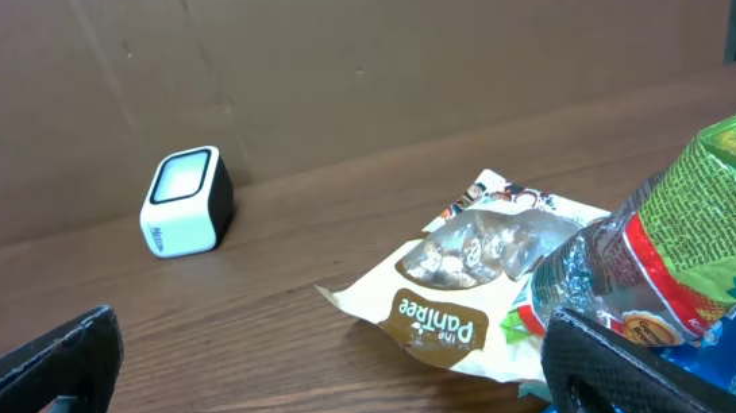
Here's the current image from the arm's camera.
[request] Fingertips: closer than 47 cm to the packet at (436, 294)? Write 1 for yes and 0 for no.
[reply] 1
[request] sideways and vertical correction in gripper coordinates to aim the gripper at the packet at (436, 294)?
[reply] right: 7.4 cm and down: 13.4 cm
